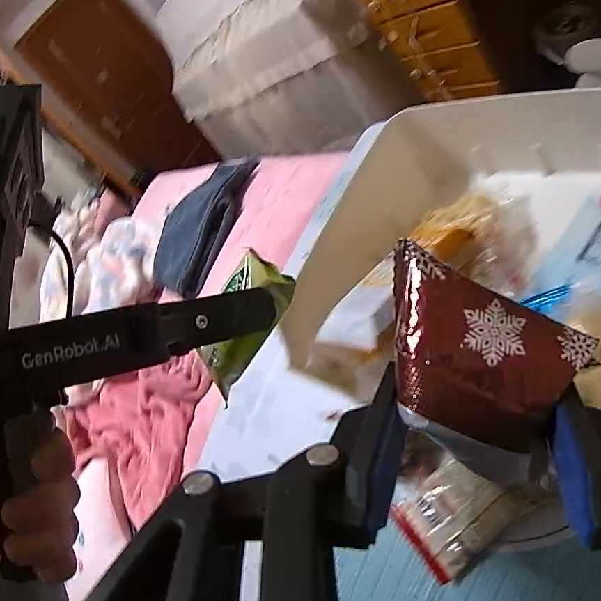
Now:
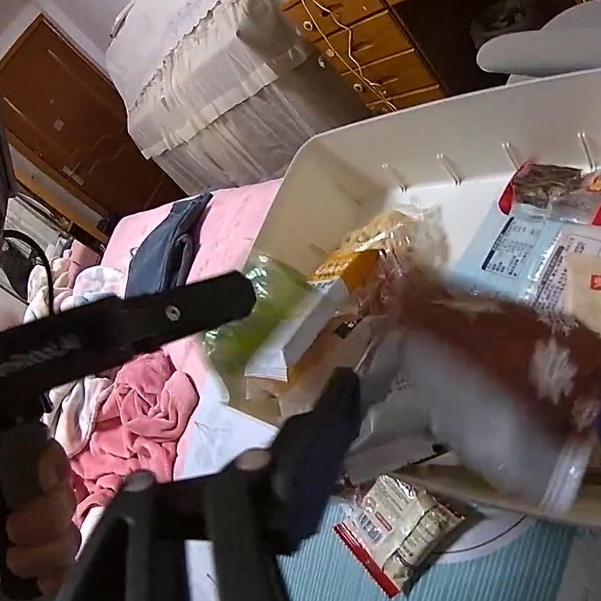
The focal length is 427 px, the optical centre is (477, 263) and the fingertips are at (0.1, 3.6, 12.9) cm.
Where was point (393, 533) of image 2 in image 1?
[456, 519]
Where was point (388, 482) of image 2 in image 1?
[457, 466]
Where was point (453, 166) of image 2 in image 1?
[545, 158]
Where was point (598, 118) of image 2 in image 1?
out of view
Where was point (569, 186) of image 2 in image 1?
out of view
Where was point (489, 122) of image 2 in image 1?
[591, 121]
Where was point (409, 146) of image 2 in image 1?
[505, 132]
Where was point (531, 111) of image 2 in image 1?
out of view
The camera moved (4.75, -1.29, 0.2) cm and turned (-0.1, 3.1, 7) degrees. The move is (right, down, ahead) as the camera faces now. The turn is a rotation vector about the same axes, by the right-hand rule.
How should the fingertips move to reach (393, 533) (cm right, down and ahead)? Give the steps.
In image 1: (456, 519)
Lens distortion: too large to triangulate
Depth: about 23.3 cm
Right of the camera: about -5.4 cm
Down from the camera: about 17.6 cm
Offset = (right, down, depth) - fingertips = (-5.4, 17.6, 23.3) - (0.1, 3.6, 12.9) = (-5.5, 14.0, 10.4) cm
Would closing now pinch that exact spot? no
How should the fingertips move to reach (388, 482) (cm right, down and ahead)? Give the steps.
In image 1: (457, 466)
Lens distortion: too large to triangulate
Depth: about 25.2 cm
Right of the camera: about -5.9 cm
Down from the camera: about 14.5 cm
Offset = (right, down, depth) - fingertips = (-5.9, 14.5, 25.2) - (0.1, 3.6, 12.9) = (-6.0, 10.9, 12.3) cm
Would closing now pinch that exact spot? no
